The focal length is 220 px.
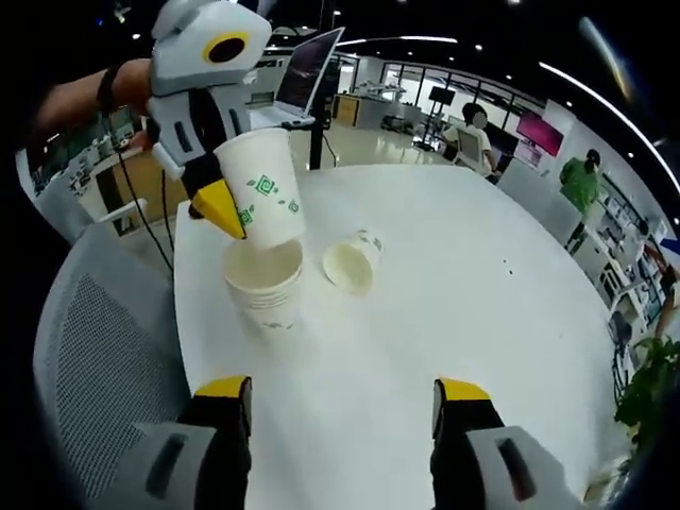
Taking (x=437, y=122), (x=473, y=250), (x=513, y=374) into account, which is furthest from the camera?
(x=437, y=122)

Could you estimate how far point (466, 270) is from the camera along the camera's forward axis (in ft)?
1.23

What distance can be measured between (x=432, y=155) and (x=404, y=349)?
4.24m

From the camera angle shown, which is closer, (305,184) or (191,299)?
(191,299)

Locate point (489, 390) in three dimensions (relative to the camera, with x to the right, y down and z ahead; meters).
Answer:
(0.202, 0.163, 0.222)

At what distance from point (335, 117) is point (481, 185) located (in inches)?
183.98

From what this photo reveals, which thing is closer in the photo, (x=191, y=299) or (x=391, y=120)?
(x=191, y=299)

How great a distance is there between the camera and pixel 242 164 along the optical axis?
0.441 feet

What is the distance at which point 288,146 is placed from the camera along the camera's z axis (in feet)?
0.50

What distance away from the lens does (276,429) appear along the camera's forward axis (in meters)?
0.18

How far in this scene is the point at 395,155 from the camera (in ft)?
9.86

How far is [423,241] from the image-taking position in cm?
41.2

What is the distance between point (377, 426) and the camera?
0.629 ft

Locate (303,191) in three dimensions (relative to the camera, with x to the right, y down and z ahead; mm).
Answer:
(-86, -180, 475)

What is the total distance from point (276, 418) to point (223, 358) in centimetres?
9.1

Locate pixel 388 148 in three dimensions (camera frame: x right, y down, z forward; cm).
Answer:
(77.8, -204.3, 323.3)

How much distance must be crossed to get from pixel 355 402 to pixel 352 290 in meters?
0.15

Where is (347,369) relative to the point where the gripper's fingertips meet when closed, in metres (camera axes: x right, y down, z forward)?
(-0.004, 0.055, 0.106)

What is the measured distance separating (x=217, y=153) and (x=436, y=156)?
431.9 centimetres

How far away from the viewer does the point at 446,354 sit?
258 millimetres

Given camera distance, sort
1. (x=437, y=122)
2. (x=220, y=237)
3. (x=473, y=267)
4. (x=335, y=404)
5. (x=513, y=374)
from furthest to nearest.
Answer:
(x=437, y=122)
(x=473, y=267)
(x=220, y=237)
(x=513, y=374)
(x=335, y=404)

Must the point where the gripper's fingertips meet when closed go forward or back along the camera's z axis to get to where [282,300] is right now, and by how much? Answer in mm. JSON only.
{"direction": "forward", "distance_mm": 61}

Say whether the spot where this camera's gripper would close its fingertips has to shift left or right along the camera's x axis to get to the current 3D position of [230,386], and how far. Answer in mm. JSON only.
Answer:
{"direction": "left", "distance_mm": 63}

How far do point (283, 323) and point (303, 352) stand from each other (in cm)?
4.7

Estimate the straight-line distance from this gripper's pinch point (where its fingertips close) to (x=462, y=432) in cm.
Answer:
8.0

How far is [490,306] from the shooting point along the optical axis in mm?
323

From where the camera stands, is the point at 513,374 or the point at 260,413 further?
the point at 513,374
